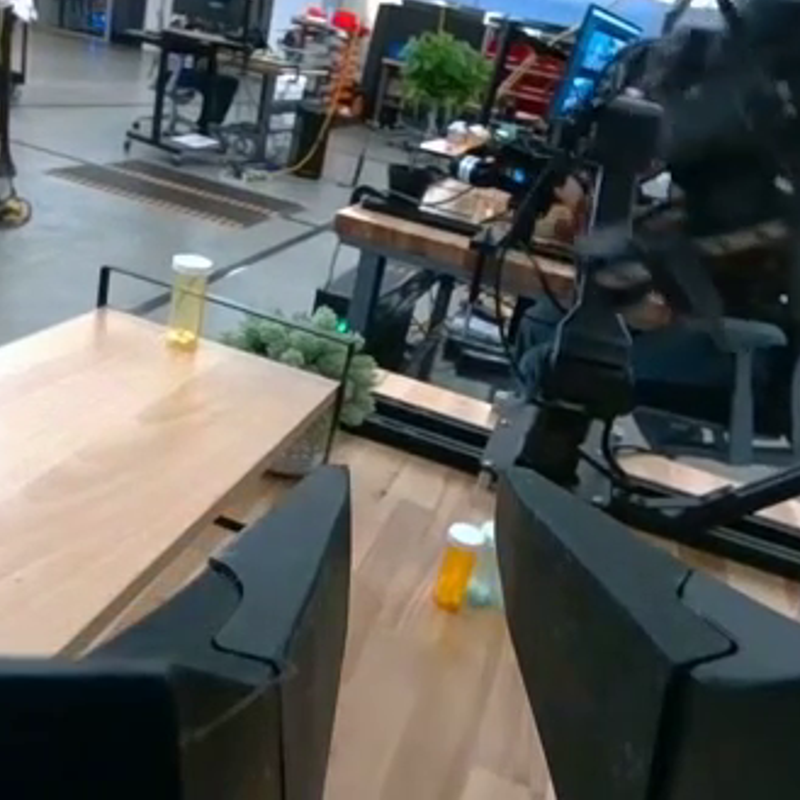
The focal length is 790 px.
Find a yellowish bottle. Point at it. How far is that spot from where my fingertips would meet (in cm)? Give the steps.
Where the fingertips would meet: pixel (438, 506), depth: about 11.0 cm
Yellowish bottle: pixel (190, 280), depth: about 53.9 cm
Forward = object depth - fingertip depth = 53.9 - 11.0 = 42.9 cm
Right of the fingertips: about -12.9 cm
Down from the fingertips: about -7.9 cm
Straight-line distance = sqrt(forward^2 + right^2 + down^2) = sqrt(42.9^2 + (-12.9)^2 + (-7.9)^2) = 45.5 cm
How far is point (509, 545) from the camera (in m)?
0.094
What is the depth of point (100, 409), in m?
0.455
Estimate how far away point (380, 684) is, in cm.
50.4
